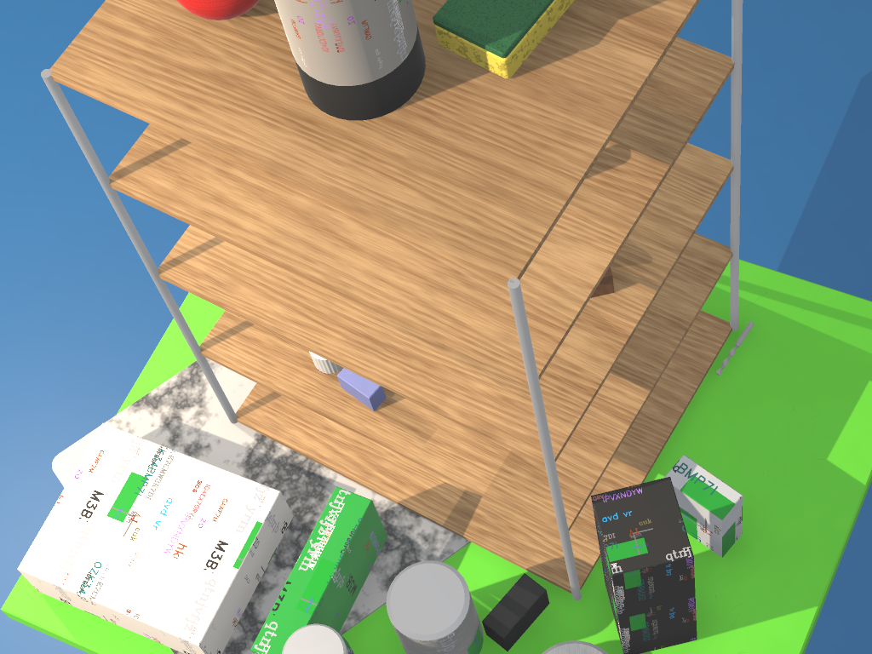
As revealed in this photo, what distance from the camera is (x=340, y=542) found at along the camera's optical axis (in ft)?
5.293

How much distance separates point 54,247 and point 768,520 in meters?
1.591

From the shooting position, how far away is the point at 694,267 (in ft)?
5.355

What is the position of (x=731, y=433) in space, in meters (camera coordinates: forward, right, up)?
(1.712, 0.283, -0.103)

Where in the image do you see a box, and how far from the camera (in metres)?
[707, 506], 1.582 metres

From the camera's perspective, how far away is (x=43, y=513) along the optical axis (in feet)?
8.785

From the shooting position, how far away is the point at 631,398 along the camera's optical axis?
5.173ft

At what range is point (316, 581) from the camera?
1598 millimetres

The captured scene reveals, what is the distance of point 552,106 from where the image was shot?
121.8 centimetres

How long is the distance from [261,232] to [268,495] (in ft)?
1.260

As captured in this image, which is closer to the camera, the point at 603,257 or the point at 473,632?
the point at 603,257

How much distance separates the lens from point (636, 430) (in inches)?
67.63

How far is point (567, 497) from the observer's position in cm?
153.9

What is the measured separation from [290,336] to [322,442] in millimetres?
289

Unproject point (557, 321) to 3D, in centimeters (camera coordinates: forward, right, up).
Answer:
(129.9, 8.8, 0.4)

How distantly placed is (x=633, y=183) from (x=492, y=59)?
183 millimetres

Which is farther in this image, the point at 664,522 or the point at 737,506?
the point at 737,506
